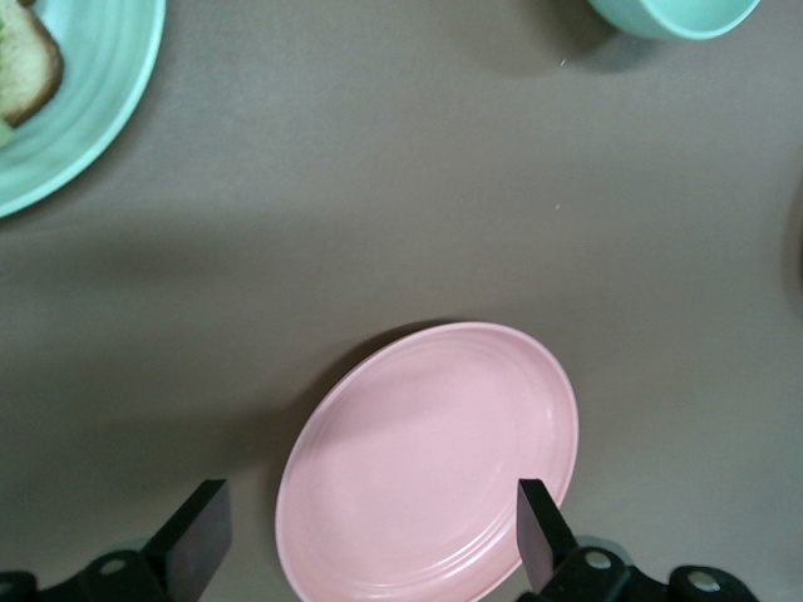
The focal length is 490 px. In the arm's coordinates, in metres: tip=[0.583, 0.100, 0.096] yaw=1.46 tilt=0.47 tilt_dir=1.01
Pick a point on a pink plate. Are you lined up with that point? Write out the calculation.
Pink plate: pixel (408, 463)
Spot straight below the gripper: (303, 376)
Error right in the picture: about 0.058 m
Error up in the picture: about -0.069 m
Picture right, in the arm's axes = (cos(yaw), sin(yaw)) = (cos(1.46), sin(1.46)) = (0.111, 0.994)
Picture up, in the arm's axes = (-sin(yaw), cos(yaw)) = (-0.994, 0.111)
Move = error right * picture right + error up * picture up = 0.058 * (0.111, 0.994) + (-0.069) * (-0.994, 0.111) = (0.075, 0.050) m
New position = tip + move = (0.583, 0.100) + (0.075, 0.050) = (0.658, 0.150) m
Distance to move = sqrt(0.075^2 + 0.050^2) = 0.090 m
Lined up (within 0.02 m)? 0.090 >= 0.02, so no
